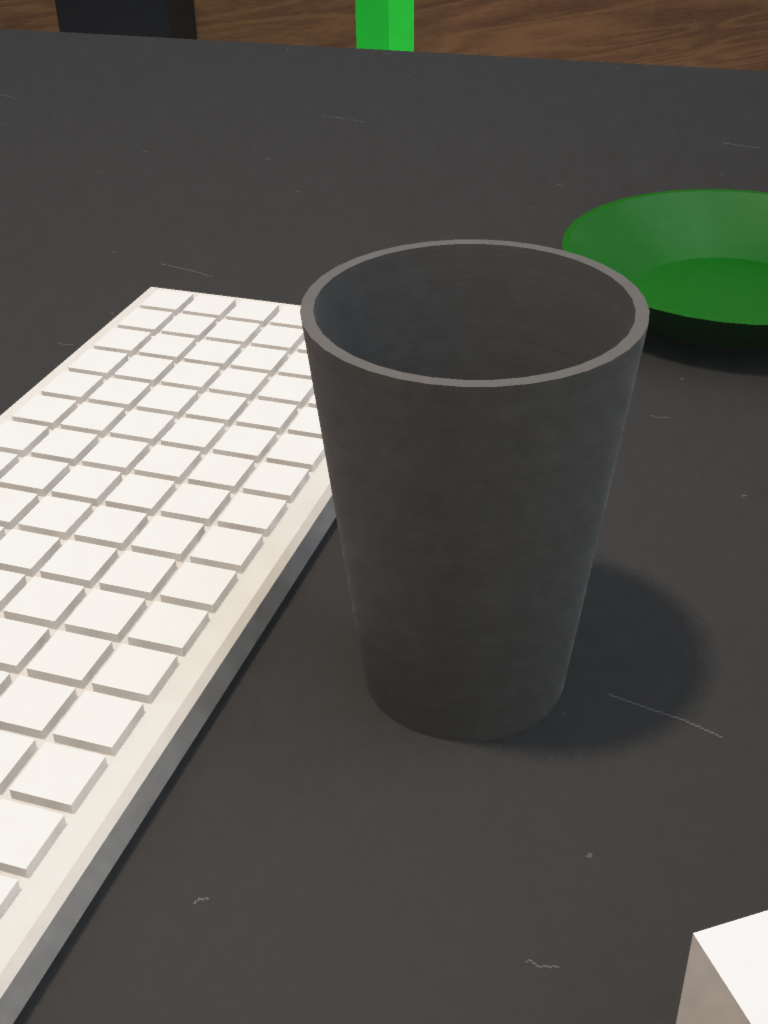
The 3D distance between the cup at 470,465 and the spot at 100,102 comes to 63.6 centimetres.
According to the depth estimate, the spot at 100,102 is 80.7 centimetres from the camera.
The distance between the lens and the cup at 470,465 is 26.1 centimetres.
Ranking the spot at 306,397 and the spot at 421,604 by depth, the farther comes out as the spot at 306,397.
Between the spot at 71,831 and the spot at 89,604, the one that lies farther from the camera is the spot at 89,604.
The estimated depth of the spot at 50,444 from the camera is 41.3 centimetres.
